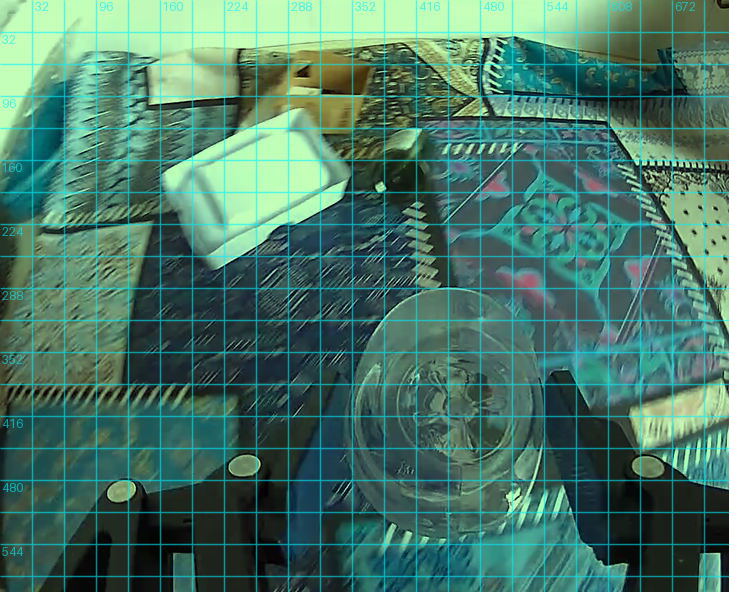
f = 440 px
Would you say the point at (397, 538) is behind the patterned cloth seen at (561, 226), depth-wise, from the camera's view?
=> nope
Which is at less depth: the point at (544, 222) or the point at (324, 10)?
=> the point at (544, 222)
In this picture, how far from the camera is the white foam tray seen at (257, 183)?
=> 0.280 m
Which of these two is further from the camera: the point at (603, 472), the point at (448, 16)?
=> the point at (448, 16)
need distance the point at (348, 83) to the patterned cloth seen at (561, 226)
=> 0.224 m
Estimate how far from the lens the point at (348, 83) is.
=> 0.363 m
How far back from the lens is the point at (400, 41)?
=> 0.357 m
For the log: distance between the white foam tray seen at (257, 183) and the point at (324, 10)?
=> 0.200 m
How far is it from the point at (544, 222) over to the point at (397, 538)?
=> 0.236 m
